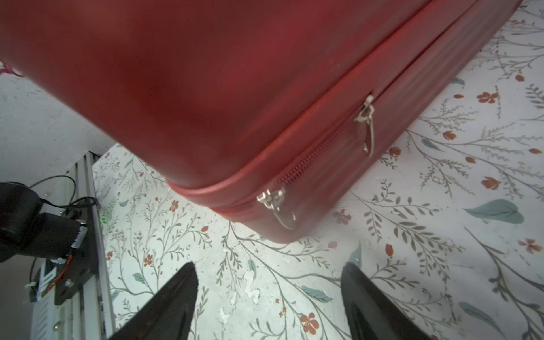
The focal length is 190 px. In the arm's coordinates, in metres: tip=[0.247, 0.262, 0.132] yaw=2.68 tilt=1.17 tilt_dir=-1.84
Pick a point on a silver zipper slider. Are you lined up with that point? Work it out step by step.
Silver zipper slider: pixel (271, 199)
Going straight down, the gripper lands at: (317, 300)
Error right in the picture ≈ 0.008 m, after correcting for the viewing angle (in raw pixels, the point is left of the landing spot)
Error up in the picture ≈ 0.029 m
Picture right, in the arm's axes = (cos(yaw), sin(yaw)) = (cos(2.68), sin(2.68)) = (-0.895, 0.445)
Picture up, in the arm's axes = (-sin(yaw), cos(yaw)) = (-0.445, -0.895)
Move = error right × picture right + error up × picture up = 0.008 × (-0.895, 0.445) + 0.029 × (-0.445, -0.895) = (-0.020, -0.022) m
Target = tip + move = (0.247, 0.262) + (-0.020, -0.022) = (0.227, 0.240) m
Distance to move = √((-0.020)² + (-0.022)²) = 0.030 m
Lined up (within 0.02 m)? 0.030 ≥ 0.02, so no
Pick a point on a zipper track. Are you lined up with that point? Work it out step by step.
Zipper track: pixel (291, 175)
Going straight down, the gripper lands at: (317, 300)
Error right in the picture ≈ 0.019 m, after correcting for the viewing angle (in raw pixels, the point is left of the landing spot)
Error up in the picture ≈ 0.041 m
Picture right, in the arm's axes = (cos(yaw), sin(yaw)) = (cos(2.68), sin(2.68)) = (-0.895, 0.445)
Picture up, in the arm's axes = (-sin(yaw), cos(yaw)) = (-0.445, -0.895)
Move = error right × picture right + error up × picture up = 0.019 × (-0.895, 0.445) + 0.041 × (-0.445, -0.895) = (-0.035, -0.028) m
Target = tip + move = (0.247, 0.262) + (-0.035, -0.028) = (0.212, 0.234) m
Distance to move = √((-0.035)² + (-0.028)²) = 0.045 m
Lined up (within 0.02 m)? 0.045 ≥ 0.02, so no
